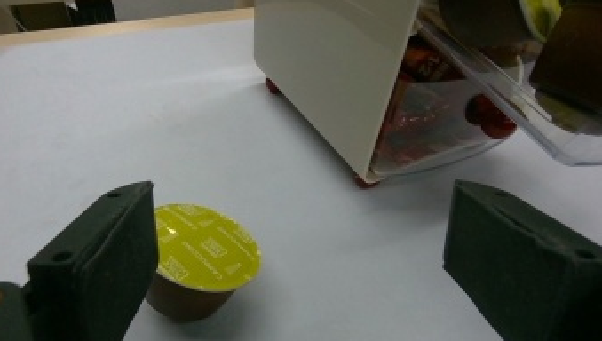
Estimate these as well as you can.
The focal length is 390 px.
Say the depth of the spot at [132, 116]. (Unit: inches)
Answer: 10.9 inches
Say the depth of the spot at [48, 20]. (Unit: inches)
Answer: 73.0 inches
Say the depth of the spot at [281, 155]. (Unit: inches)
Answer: 10.2 inches
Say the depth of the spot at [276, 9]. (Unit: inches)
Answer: 10.1 inches
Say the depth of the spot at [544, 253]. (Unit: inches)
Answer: 2.8 inches
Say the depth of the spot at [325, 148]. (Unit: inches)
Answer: 10.7 inches
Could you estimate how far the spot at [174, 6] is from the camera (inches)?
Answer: 82.0 inches
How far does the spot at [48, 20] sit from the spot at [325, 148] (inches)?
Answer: 85.7 inches
